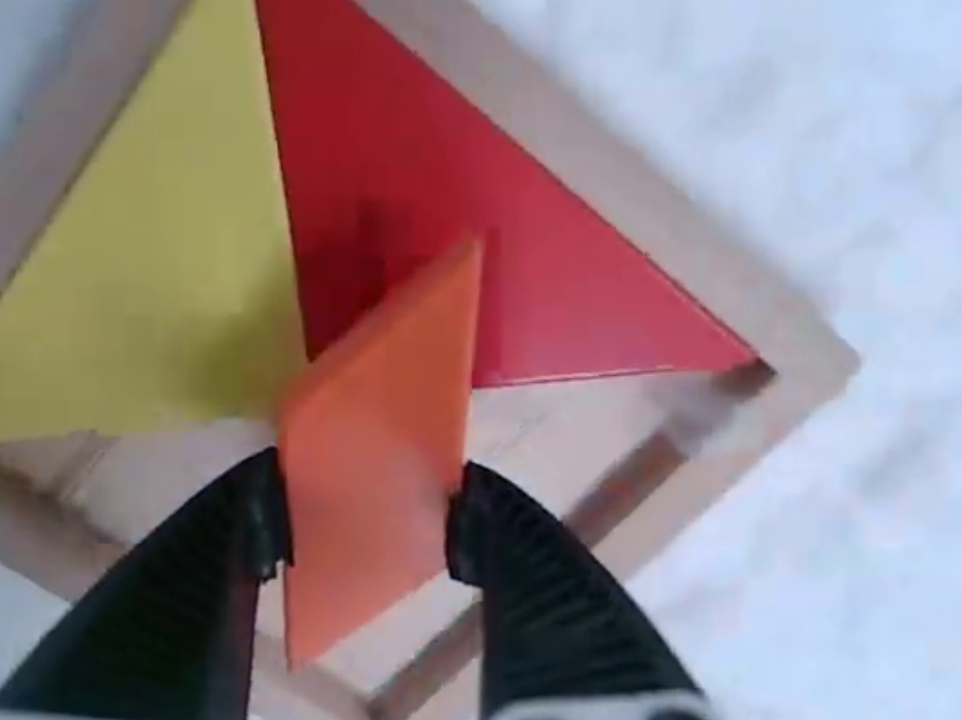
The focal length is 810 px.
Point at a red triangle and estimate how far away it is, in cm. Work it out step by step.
Location: (440, 209)
Edges: (338, 337), (511, 139)
Size in pixels = √((511 − 338)² + (337 − 139)²) = 263 px
True size ≈ 3.9 cm
Depth = focal length × true size / size in pixels = 810 × 3.9 / 263 = 12.0 cm
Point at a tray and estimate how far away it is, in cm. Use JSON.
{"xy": [782, 360], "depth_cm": 12.9}
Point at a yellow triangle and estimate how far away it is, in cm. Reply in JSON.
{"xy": [152, 315], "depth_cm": 12.4}
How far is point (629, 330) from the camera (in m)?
0.124
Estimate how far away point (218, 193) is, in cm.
11.6
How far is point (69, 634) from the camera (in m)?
0.090
